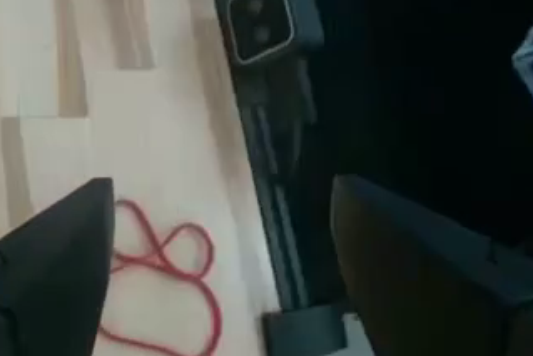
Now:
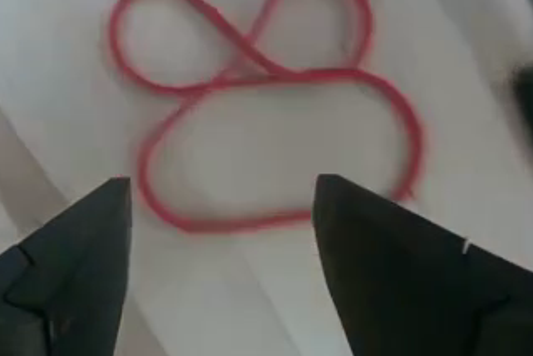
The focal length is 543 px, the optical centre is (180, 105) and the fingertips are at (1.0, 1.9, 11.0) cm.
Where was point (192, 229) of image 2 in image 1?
[108, 338]
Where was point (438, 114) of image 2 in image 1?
[228, 318]
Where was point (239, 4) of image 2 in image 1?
[161, 227]
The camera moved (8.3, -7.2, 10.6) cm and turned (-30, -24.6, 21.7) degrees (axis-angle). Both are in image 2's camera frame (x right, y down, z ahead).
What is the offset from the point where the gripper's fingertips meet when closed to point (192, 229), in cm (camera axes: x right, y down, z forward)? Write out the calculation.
Same point in image 1: (108, 338)
Lens distortion: small
Corrected for the turn = (108, 338) rotated by (30, 24.6, -21.7) degrees = (380, 11)
Parallax in y = 11 - 229 = -218 px
Pixels from centre = 11 - 105 = -94 px
Depth = (focal length * move down - pixels from centre * move ahead) / parallax = (543 * (-7.2) - (-94) * 10.6) / (-218) = (-3909.6 - (-996.4)) / (-218) = -2913.2 / (-218) = 13.4 cm
Right of the camera = (x - centre x) * depth / focal length = (192 - 180) * 13.4 / 543 = 0.3 cm
Down from the camera = (y - centre y) * depth / focal length = (229 - 105) * 13.4 / 543 = 3.1 cm
From the fingertips = (right, down, depth) - fingertips = (0.3, 3.1, 13.4) - (1.0, 1.9, 11.0) = (-0.7, 1.2, 2.4) cm
Between the fingers? no
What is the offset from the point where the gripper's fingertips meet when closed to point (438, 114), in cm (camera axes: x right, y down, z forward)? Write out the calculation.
Same point in image 1: (228, 318)
Lens distortion: small
Corrected for the turn = (228, 318) rotated by (30, 24.6, -21.7) degrees = (510, -51)
Parallax in y = -51 - 114 = -165 px
Pixels from centre = -51 - 105 = -156 px
Depth = (focal length * move down - pixels from centre * move ahead) / parallax = (543 * (-7.2) - (-156) * 10.6) / (-165) = (-3909.6 - (-1653.6)) / (-165) = -2256 / (-165) = 13.7 cm
Right of the camera = (x - centre x) * depth / focal length = (438 - 180) * 13.7 / 543 = 6.5 cm
Down from the camera = (y - centre y) * depth / focal length = (114 - 105) * 13.7 / 543 = 0.2 cm
From the fingertips = (right, down, depth) - fingertips = (6.5, 0.2, 13.7) - (1.0, 1.9, 11.0) = (5.5, -1.7, 2.7) cm
Between the fingers? no
